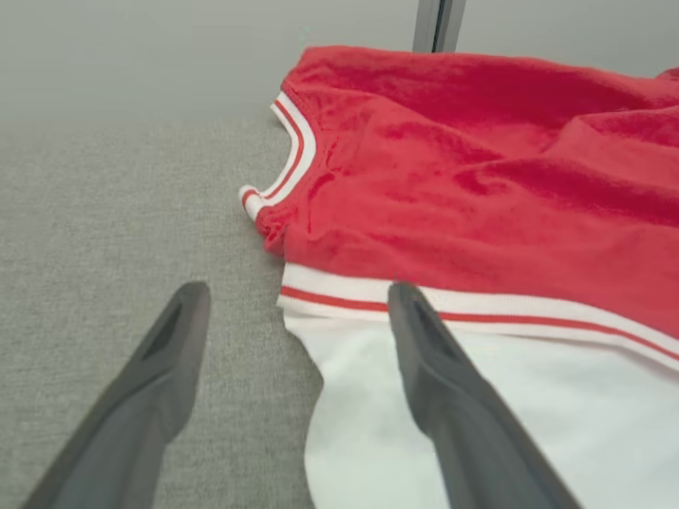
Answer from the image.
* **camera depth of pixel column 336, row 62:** 323 millimetres.
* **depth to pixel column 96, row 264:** 199 millimetres.
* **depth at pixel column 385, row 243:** 194 millimetres.
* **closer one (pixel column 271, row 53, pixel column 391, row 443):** Pixel column 391, row 443.
